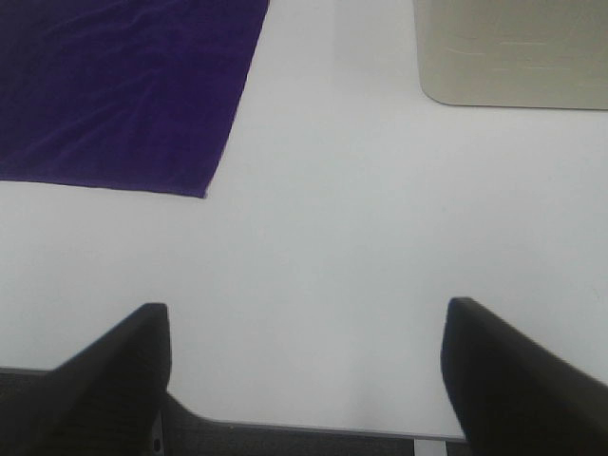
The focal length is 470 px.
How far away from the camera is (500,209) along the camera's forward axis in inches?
15.84

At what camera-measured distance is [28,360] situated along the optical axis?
0.342 m

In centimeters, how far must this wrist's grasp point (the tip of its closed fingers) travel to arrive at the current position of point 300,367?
22.7

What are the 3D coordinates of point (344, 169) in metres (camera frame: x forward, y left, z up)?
(0.430, -0.036, 0.038)

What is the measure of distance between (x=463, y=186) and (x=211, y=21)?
335mm

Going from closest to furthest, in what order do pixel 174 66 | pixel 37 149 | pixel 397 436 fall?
pixel 397 436, pixel 37 149, pixel 174 66

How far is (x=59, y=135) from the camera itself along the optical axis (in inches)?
17.91

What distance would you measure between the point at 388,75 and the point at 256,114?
0.475 feet

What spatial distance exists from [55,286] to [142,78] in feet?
0.765

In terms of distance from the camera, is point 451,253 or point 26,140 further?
point 26,140

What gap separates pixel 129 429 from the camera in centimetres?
9.6

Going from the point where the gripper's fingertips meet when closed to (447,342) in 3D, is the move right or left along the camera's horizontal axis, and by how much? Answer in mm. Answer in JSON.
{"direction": "right", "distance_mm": 35}

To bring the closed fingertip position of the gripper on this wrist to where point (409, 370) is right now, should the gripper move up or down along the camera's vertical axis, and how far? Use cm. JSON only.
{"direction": "down", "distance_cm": 7.9}

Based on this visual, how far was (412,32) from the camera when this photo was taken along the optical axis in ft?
1.746

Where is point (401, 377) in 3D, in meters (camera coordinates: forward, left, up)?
(0.329, -0.067, -0.114)

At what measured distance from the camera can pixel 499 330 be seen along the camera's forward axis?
9.9 centimetres

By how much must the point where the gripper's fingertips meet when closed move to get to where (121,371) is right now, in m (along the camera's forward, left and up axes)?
(-0.029, 0.035, 0.001)

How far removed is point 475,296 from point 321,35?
33.2 centimetres

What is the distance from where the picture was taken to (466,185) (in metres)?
0.417

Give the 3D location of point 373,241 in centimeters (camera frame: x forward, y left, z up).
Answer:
(38.8, -5.7, -2.5)

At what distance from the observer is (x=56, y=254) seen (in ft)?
1.272

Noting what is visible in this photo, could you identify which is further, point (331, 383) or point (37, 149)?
point (37, 149)

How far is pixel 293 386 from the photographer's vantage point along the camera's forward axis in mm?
327

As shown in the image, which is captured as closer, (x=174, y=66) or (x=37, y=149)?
(x=37, y=149)

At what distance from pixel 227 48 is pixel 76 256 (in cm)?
27.0

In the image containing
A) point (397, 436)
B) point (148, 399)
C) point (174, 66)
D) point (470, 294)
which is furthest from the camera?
point (174, 66)

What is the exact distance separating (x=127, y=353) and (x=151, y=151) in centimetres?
37.6
